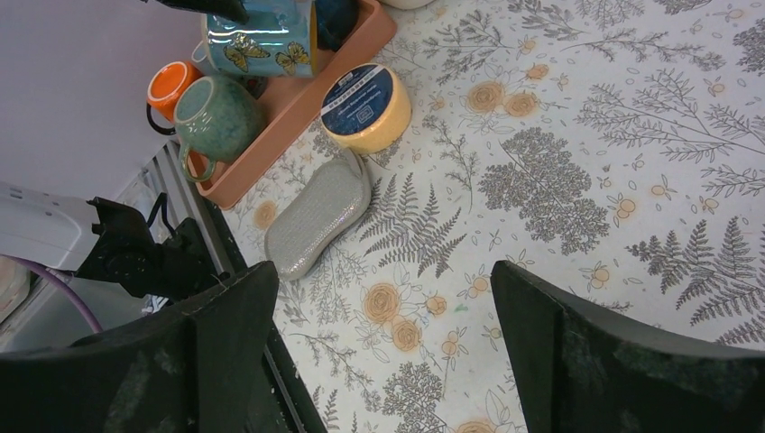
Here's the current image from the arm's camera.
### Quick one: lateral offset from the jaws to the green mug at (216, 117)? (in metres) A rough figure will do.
left: 0.21 metres

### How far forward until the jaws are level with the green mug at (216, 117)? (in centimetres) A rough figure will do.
32 centimetres

